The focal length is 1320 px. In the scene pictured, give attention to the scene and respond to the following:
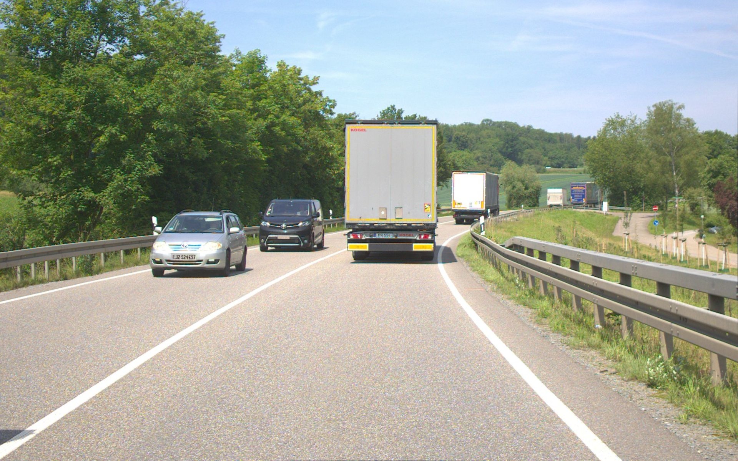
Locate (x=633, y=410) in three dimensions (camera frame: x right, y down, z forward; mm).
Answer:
(2083, 1433, 10287)

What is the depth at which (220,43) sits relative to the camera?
2357 inches

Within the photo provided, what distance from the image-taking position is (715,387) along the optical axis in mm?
11087

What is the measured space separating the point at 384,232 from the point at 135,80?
18.4 meters

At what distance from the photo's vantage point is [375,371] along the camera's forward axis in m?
12.6

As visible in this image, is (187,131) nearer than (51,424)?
No

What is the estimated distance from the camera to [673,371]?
11.6 meters

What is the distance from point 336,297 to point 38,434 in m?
14.4

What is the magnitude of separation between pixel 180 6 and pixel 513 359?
145 feet

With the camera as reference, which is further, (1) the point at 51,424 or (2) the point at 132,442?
(1) the point at 51,424

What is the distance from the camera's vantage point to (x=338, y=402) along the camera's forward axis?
417 inches

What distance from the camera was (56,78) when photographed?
52.7 m

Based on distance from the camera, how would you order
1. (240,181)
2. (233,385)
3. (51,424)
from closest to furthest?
1. (51,424)
2. (233,385)
3. (240,181)

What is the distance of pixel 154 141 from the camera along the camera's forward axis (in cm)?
5792

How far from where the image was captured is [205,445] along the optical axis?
8.57 m

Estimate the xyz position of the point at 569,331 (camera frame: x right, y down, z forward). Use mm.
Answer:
(2551, 1322, 16531)

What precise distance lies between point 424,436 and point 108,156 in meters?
47.4

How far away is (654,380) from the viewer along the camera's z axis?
38.3 feet

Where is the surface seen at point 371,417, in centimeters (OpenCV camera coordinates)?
(4, 143, 987)

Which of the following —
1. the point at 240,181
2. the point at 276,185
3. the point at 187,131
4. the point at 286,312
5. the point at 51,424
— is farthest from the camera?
the point at 276,185

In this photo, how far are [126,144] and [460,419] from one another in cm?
4535

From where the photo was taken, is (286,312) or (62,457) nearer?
(62,457)

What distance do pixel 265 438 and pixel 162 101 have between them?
44828mm
